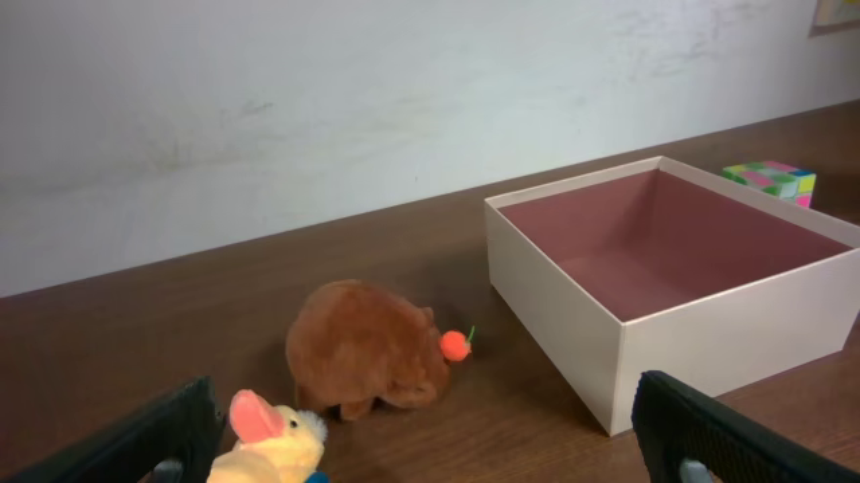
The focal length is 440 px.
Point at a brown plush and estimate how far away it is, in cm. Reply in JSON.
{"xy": [363, 337], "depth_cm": 28.3}
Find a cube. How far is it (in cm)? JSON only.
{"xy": [771, 176], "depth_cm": 44.2}
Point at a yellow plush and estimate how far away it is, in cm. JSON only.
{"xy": [276, 454], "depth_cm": 24.1}
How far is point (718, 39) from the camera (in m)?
0.66
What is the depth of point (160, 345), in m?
0.42
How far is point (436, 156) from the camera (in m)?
0.62
